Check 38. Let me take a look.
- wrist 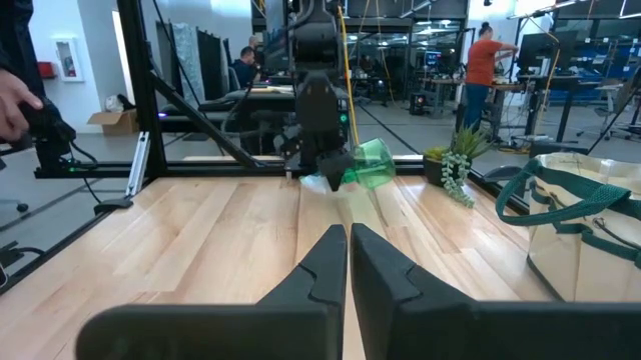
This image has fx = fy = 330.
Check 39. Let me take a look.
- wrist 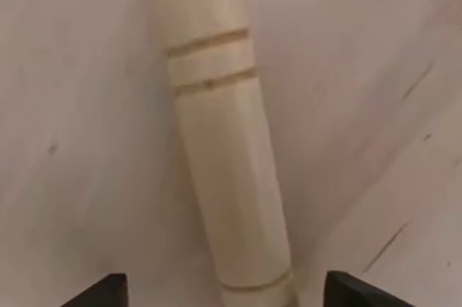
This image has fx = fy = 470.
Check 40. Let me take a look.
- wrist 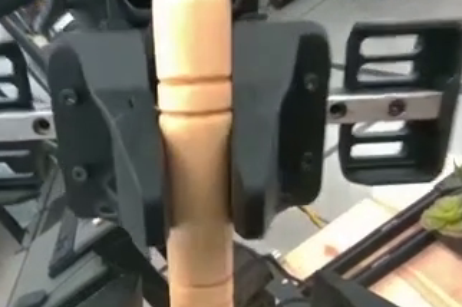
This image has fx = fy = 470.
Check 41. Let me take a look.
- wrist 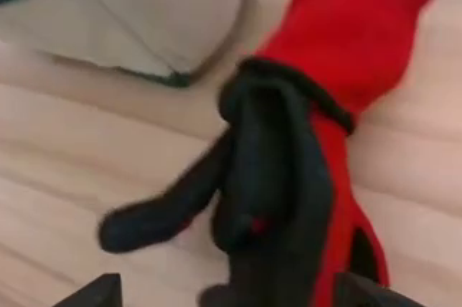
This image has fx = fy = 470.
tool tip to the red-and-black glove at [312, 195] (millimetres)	57
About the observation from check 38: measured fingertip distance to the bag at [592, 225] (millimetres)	292
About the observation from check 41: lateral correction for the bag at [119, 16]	left
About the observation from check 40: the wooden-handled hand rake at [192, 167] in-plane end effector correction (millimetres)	9 to the left / 28 up
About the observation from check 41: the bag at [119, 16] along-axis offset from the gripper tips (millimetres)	101
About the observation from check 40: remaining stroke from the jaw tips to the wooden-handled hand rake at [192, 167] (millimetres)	9
